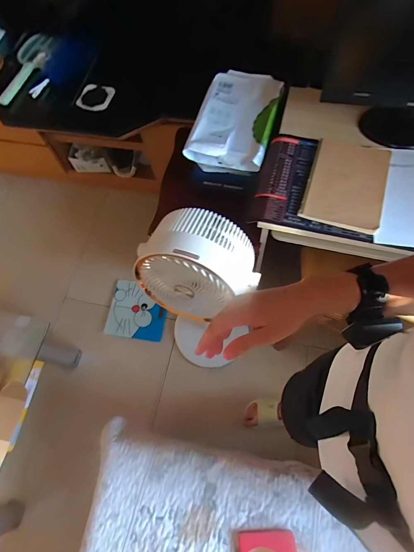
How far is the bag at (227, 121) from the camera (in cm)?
93.5
